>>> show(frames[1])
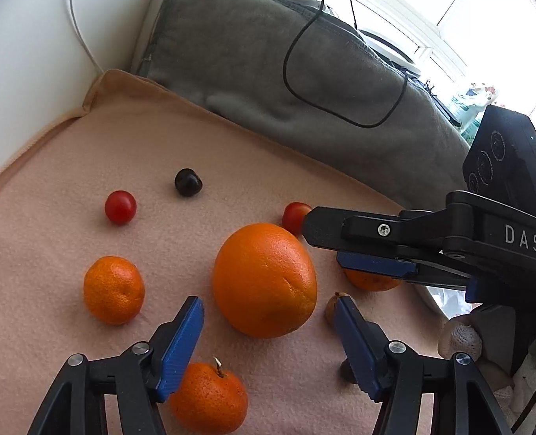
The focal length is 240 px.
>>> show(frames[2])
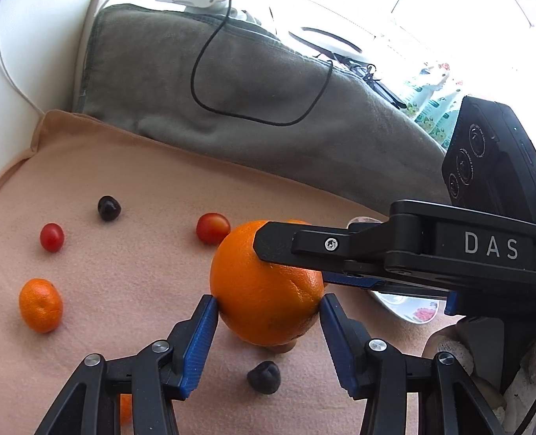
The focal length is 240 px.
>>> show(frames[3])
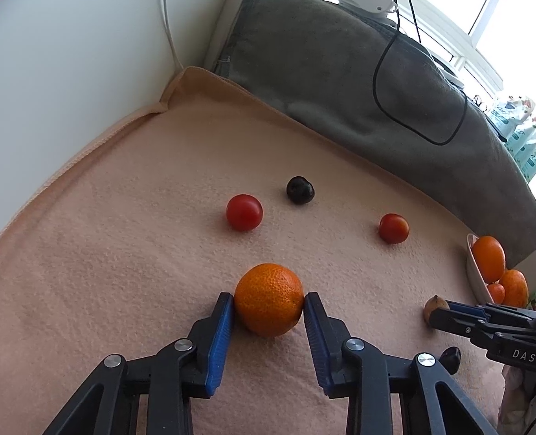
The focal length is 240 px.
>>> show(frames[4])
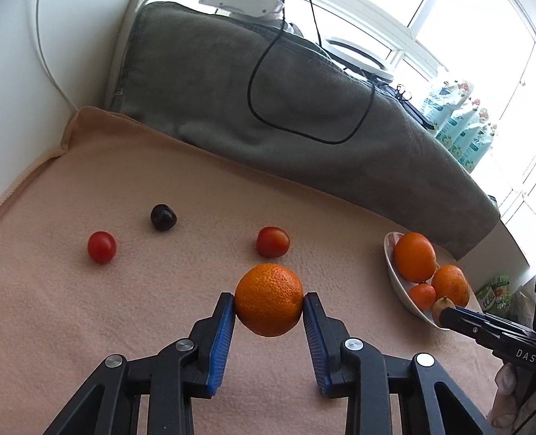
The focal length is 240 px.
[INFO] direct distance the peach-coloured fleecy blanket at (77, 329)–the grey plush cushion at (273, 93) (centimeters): 31
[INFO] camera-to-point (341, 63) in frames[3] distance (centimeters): 26
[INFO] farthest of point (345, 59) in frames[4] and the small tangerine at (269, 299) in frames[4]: point (345, 59) in frames[4]
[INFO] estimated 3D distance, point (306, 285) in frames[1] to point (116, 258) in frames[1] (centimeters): 10
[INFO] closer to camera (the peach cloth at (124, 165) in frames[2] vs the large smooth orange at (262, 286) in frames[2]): large smooth orange
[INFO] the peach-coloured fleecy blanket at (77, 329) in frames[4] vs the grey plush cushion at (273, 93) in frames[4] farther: grey plush cushion
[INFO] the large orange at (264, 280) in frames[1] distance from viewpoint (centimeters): 12
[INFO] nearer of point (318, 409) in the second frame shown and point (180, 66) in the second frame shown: point (318, 409) in the second frame shown
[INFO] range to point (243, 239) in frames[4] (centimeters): 24
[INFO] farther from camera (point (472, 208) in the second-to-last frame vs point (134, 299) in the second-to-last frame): point (472, 208) in the second-to-last frame
